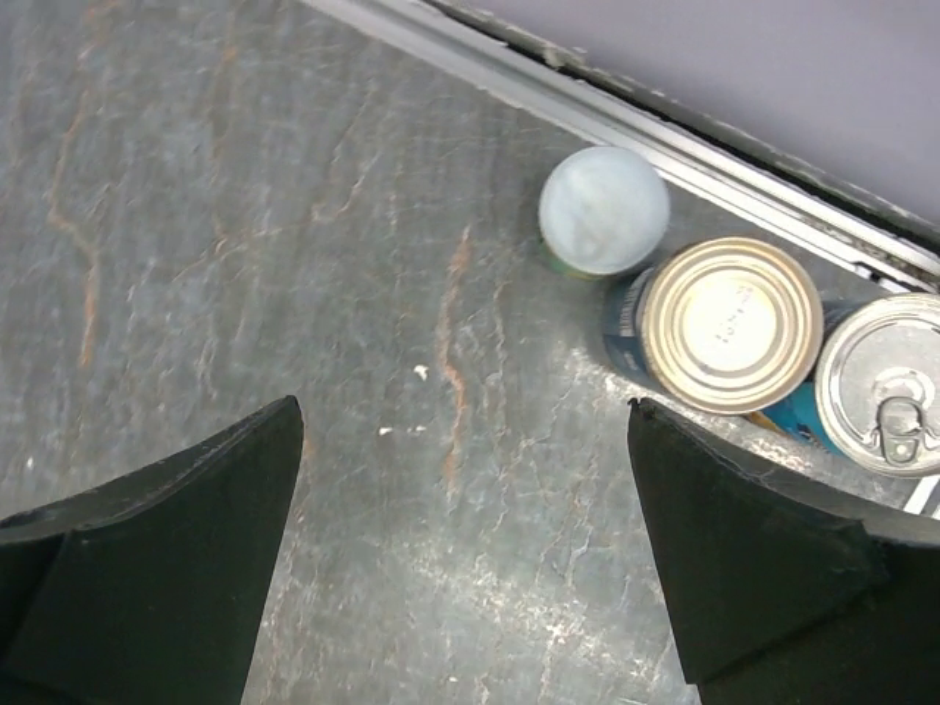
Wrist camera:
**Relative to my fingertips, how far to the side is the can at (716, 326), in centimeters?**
That's 11.6 cm to the right.

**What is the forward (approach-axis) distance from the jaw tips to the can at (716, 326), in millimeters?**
94 mm more.

